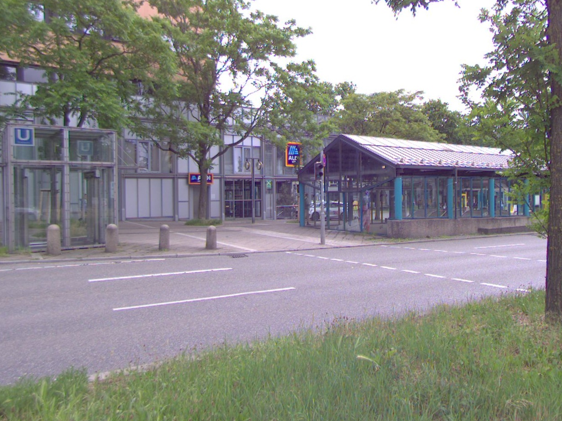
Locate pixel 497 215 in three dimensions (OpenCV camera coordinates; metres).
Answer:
(11.05, 0.25, 22.04)

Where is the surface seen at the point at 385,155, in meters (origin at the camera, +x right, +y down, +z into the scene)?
(4.56, -2.30, 18.95)

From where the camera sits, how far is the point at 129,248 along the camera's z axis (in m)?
13.6

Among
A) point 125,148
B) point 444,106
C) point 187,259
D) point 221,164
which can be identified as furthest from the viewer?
point 444,106

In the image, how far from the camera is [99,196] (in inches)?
622

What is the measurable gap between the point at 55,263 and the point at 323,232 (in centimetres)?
1093

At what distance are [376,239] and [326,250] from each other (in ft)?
13.0

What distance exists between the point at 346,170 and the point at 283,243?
693 cm

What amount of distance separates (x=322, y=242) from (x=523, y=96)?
11342mm

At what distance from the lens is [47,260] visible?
1180 cm

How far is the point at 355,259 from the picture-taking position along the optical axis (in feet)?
36.5

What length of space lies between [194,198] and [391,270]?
2398cm

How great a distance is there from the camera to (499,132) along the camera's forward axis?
5.01 meters

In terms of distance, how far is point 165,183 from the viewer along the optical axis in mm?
29743

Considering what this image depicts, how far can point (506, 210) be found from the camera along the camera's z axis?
920 inches

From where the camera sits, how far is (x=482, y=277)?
27.2ft

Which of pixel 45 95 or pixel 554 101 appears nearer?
pixel 554 101

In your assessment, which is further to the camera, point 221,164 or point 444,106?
point 444,106

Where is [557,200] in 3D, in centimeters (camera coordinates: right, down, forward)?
(269, -9, 415)

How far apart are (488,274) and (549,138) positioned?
195 inches

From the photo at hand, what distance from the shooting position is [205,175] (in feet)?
86.1

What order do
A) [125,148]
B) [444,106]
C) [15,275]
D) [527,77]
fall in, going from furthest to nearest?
[444,106] → [125,148] → [15,275] → [527,77]
